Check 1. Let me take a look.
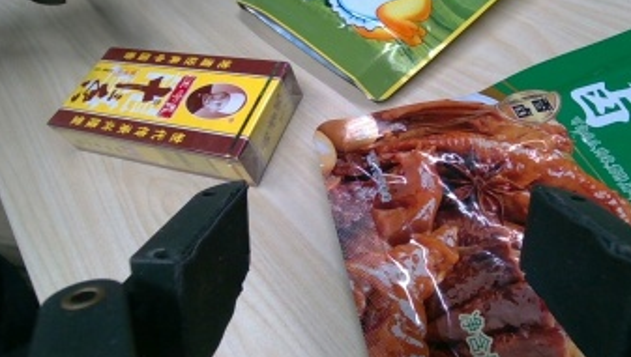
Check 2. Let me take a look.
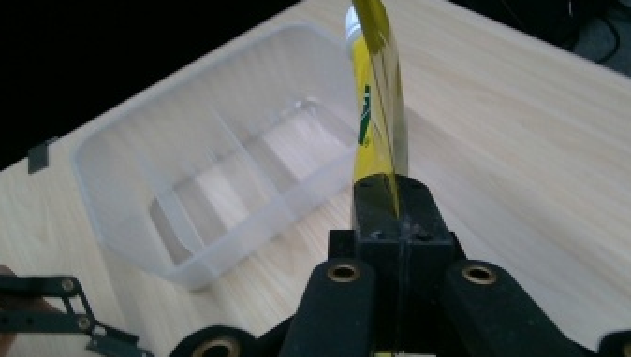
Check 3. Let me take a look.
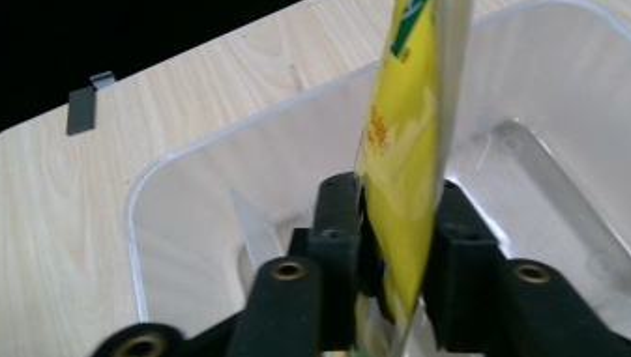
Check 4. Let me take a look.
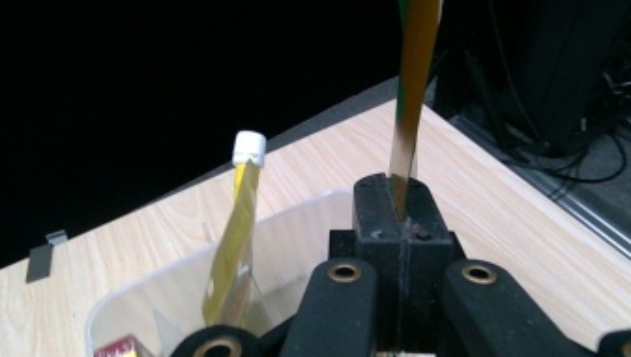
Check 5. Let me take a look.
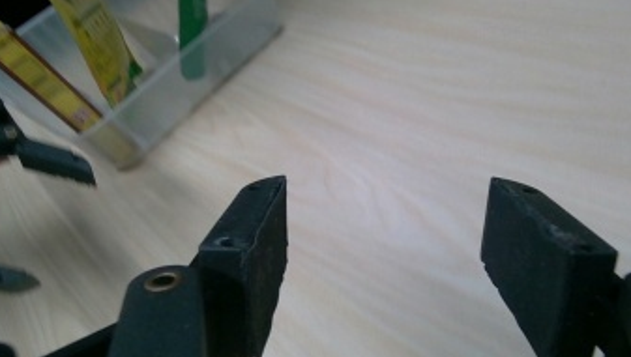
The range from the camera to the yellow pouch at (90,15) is 33.3 centimeters.
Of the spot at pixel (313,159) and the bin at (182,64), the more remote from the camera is the bin at (182,64).
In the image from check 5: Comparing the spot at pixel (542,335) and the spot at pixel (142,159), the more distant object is the spot at pixel (142,159).
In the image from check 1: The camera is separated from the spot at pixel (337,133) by 18.7 centimeters.
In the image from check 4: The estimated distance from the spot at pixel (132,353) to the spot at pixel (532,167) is 149.9 centimeters.
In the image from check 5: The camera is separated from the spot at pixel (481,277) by 19.7 centimeters.
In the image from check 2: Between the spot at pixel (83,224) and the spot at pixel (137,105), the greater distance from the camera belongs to the spot at pixel (83,224).
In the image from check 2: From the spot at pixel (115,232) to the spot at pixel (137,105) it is 11.5 centimeters.
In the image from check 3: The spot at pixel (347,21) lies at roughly 33.3 centimeters from the camera.
